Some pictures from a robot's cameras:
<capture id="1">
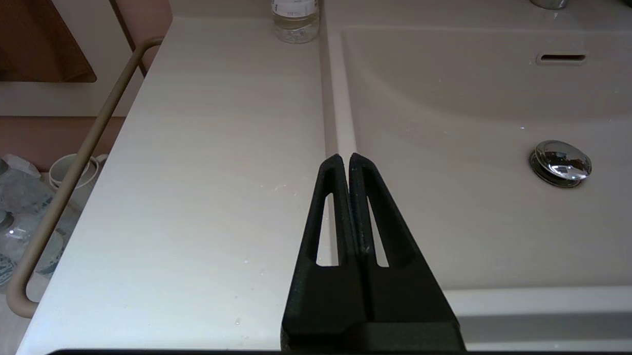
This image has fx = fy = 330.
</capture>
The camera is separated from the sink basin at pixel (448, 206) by 37.8 cm.
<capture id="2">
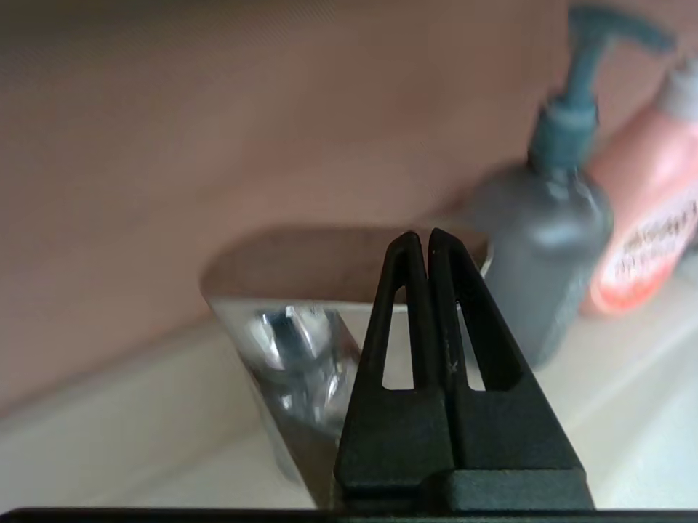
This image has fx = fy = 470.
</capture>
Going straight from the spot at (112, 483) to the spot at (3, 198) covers 18.0 cm.
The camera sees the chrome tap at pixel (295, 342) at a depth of 16.8 cm.
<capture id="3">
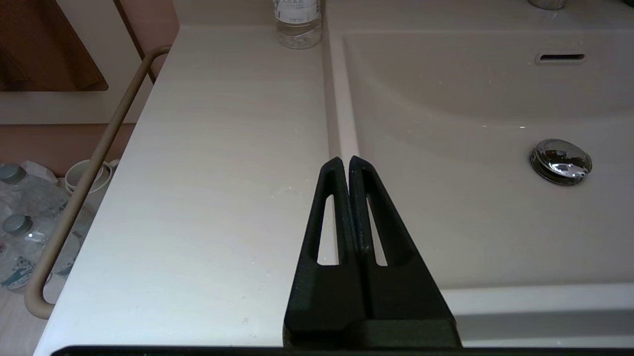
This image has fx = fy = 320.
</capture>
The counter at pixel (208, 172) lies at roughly 32.1 cm from the camera.
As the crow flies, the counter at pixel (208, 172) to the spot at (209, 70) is 18.6 cm.
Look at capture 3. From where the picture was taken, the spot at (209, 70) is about 43.3 cm away.
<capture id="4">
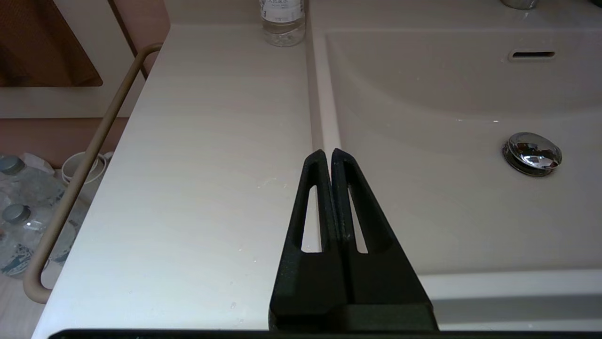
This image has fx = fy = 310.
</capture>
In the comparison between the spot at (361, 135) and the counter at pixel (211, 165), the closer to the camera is the counter at pixel (211, 165).
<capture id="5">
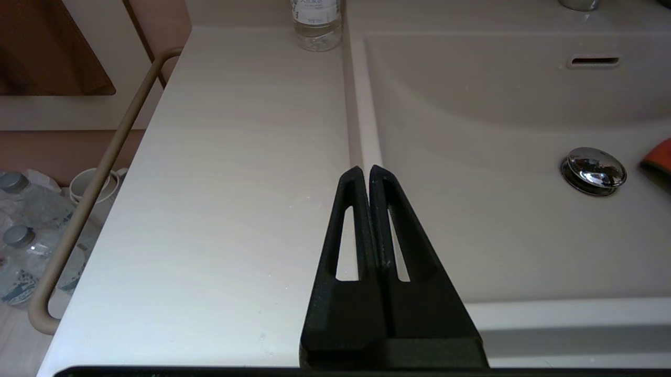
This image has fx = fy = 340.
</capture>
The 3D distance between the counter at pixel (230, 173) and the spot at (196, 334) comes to 15.2 cm.
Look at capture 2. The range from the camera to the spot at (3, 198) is 16.9 cm.
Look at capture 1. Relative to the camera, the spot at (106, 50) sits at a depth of 56.1 cm.
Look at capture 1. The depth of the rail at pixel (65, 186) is 32.6 cm.
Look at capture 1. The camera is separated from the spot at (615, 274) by 33.8 cm.
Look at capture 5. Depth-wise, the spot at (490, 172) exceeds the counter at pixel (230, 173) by 9.1 cm.
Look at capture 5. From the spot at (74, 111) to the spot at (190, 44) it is 35.1 cm.
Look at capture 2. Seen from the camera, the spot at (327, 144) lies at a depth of 22.4 cm.
